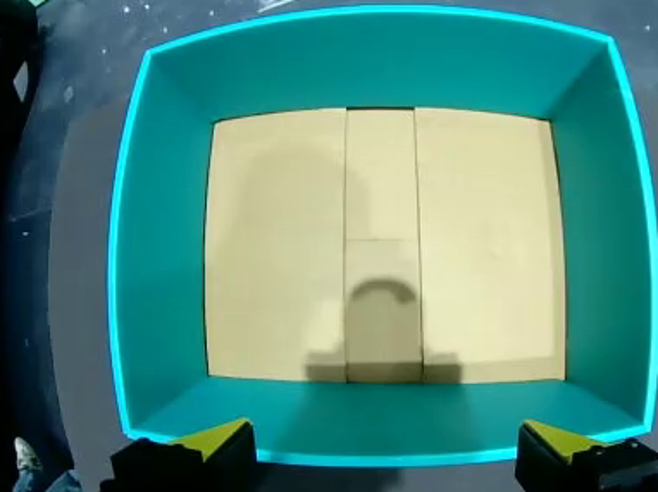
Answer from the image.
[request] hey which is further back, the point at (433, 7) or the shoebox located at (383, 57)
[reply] The shoebox located at (383, 57).
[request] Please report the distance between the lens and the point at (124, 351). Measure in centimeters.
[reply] Around 22.4 cm.
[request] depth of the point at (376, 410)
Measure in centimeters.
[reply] Around 25.0 cm.
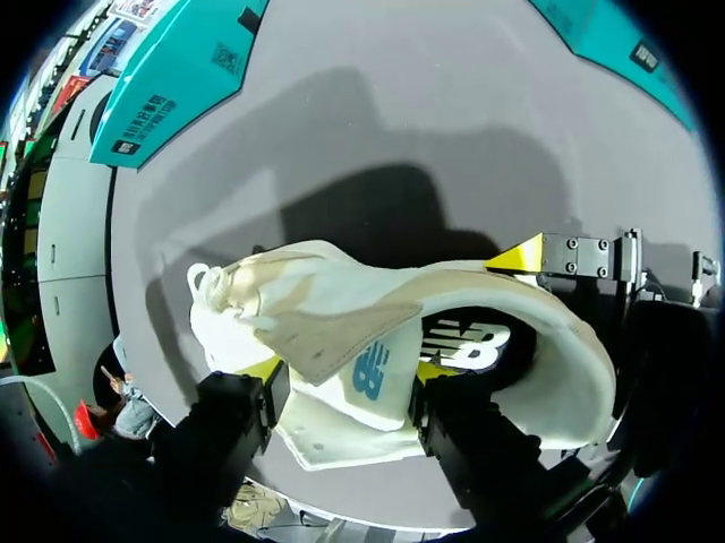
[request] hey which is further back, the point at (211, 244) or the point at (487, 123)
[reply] The point at (211, 244).
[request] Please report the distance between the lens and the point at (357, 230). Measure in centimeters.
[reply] Around 17.8 cm.
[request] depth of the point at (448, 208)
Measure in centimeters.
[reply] Around 15.5 cm.
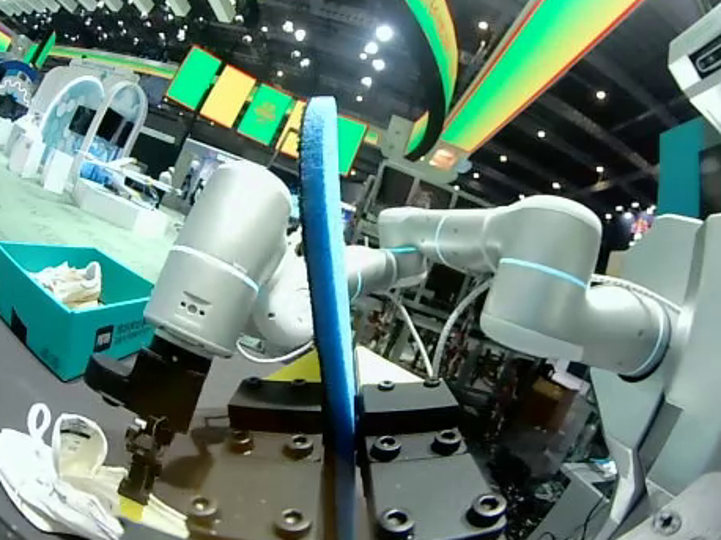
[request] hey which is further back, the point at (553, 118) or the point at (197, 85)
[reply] The point at (197, 85).
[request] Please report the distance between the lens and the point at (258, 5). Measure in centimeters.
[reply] Around 438.1 cm.
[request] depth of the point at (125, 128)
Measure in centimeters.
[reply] Around 448.6 cm.
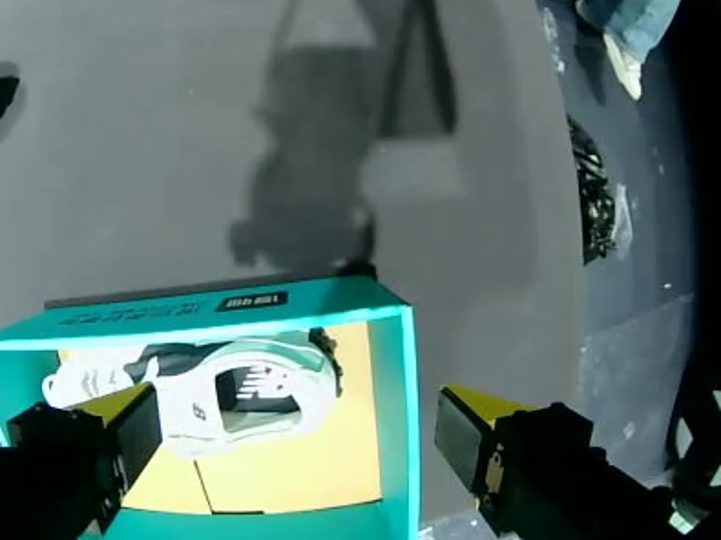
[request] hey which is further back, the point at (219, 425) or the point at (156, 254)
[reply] The point at (156, 254).
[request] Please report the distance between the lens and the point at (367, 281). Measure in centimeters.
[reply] Around 34.5 cm.
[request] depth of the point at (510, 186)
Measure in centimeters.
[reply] Around 40.4 cm.
